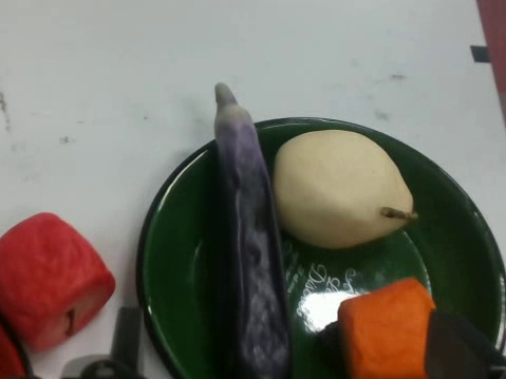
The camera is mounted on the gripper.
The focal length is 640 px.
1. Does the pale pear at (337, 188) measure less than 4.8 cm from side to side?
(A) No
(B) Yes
A
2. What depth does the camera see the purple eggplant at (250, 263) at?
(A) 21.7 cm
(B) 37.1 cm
B
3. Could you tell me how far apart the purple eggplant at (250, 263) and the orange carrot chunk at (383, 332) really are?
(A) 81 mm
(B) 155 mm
A
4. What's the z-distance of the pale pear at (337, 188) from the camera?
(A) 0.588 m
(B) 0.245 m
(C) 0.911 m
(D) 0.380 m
D
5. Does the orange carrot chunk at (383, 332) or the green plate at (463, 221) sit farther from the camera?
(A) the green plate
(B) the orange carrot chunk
A
